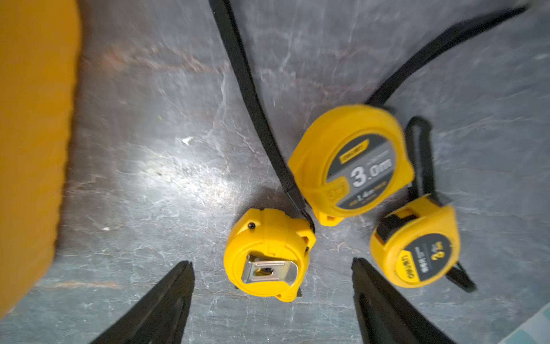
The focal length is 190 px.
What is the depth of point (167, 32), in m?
0.104
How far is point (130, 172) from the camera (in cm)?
13.0
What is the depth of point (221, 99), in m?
0.117
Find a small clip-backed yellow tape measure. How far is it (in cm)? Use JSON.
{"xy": [268, 256], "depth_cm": 12.3}
